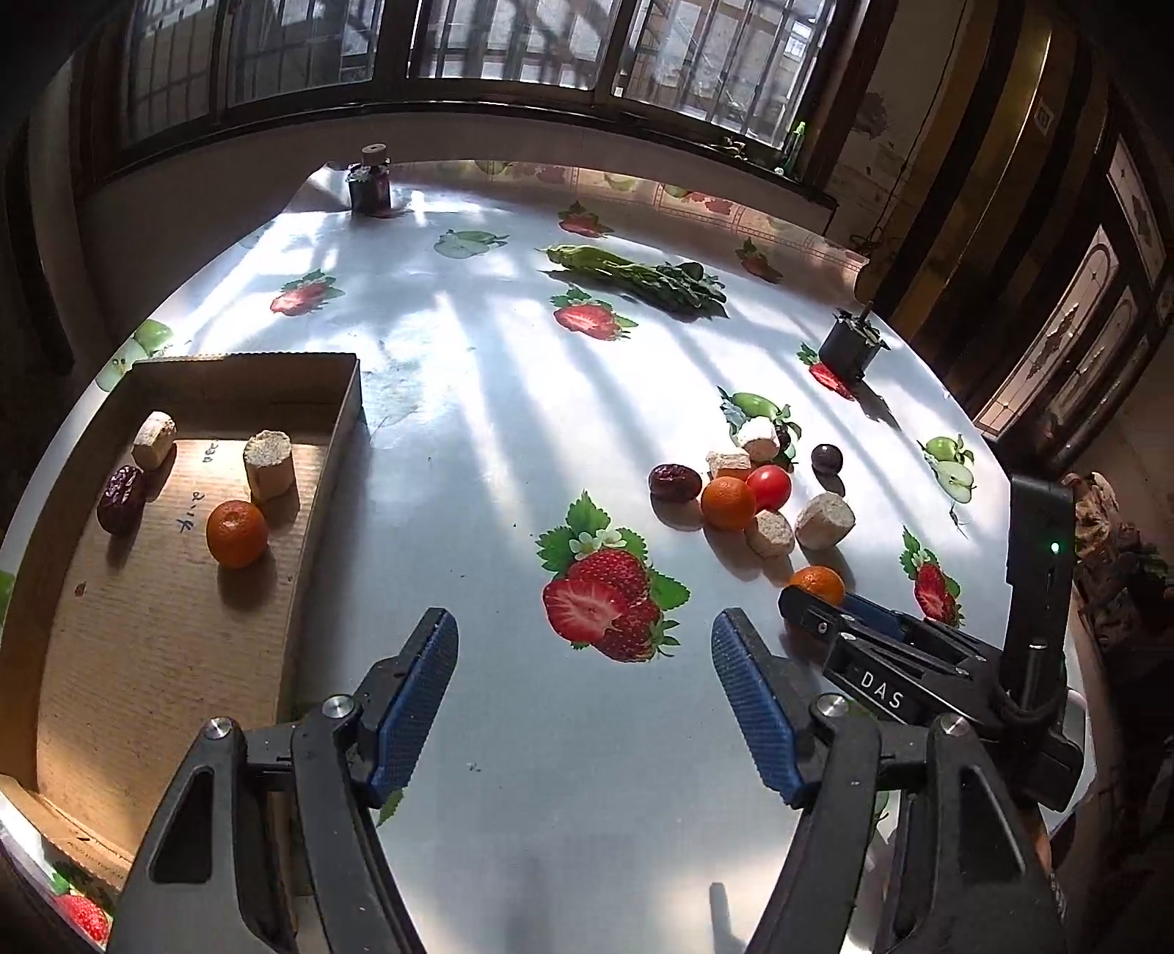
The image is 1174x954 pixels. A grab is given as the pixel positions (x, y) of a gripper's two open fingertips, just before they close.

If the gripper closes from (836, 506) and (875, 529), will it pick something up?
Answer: No

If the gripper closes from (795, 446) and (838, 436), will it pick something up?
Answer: No

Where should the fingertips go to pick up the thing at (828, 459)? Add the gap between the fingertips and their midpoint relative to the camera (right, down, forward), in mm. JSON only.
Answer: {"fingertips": [[803, 453], [842, 476]], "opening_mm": 38, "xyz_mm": [182, -23, 312]}

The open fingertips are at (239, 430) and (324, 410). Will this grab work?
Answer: No

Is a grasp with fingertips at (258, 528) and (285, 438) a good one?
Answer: No

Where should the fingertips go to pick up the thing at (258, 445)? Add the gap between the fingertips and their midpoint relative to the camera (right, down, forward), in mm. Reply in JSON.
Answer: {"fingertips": [[233, 494], [313, 447]], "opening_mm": 54, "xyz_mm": [-169, -13, 202]}

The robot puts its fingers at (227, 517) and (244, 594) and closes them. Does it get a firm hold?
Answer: Yes

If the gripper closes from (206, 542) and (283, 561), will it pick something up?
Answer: Yes

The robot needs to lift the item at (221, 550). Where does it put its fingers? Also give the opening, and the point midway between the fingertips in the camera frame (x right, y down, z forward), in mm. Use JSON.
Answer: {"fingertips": [[207, 582], [284, 512]], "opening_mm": 56, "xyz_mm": [-169, 26, 176]}

